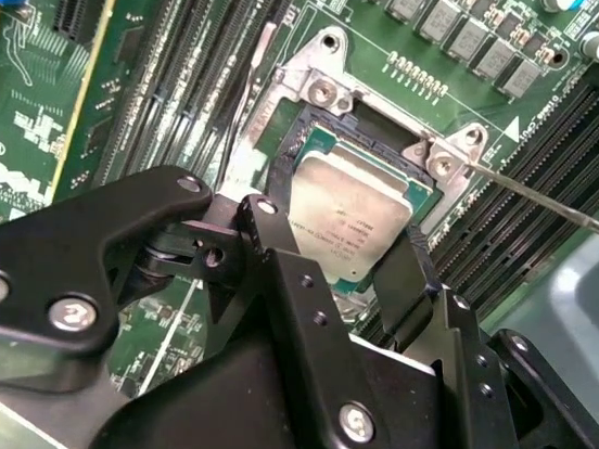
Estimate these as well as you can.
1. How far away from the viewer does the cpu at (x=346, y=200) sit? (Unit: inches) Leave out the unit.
5.7
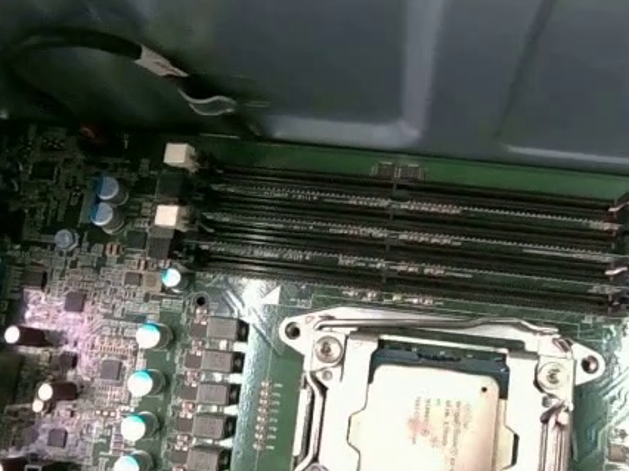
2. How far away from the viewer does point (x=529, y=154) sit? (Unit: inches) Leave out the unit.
7.3
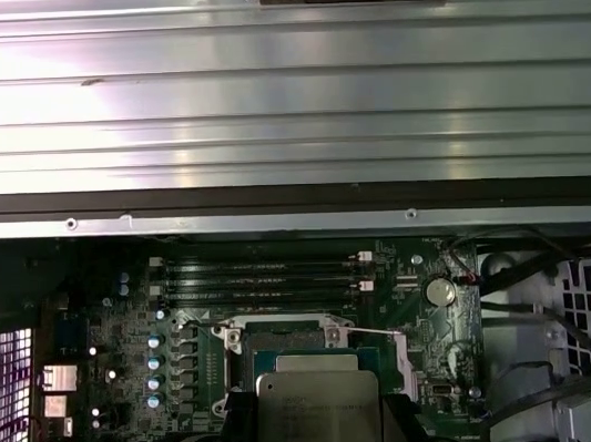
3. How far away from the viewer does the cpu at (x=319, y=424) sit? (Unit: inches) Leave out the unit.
5.9
